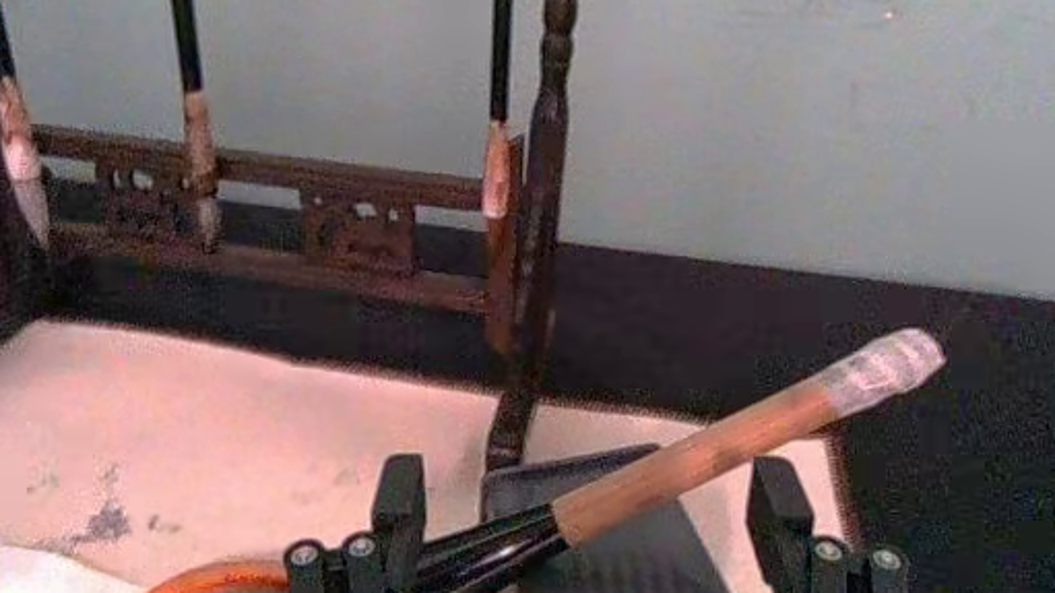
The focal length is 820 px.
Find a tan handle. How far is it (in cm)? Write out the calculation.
Pixel: (897, 362)
Edge pixels: (558, 522), (937, 344)
Apparent span = √((937 - 558)² + (522 - 344)²) = 419 px
Actual span ≈ 11.3 cm
Depth = focal length × actual span / apparent span = 820 × 11.3 / 419 = 22.1 cm
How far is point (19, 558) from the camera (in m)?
0.27
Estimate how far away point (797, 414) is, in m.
0.22
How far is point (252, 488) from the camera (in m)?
0.31
